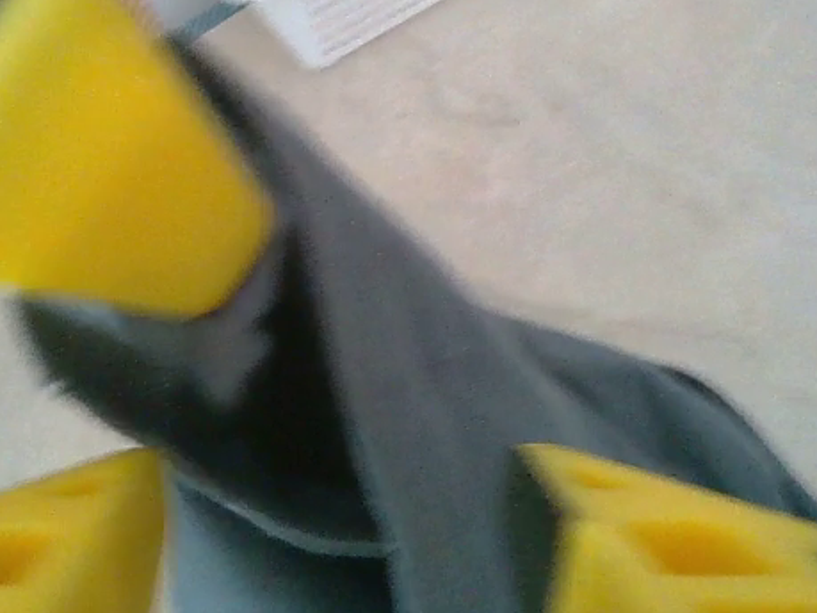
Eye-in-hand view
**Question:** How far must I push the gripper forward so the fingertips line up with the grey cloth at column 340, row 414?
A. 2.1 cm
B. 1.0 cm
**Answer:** B

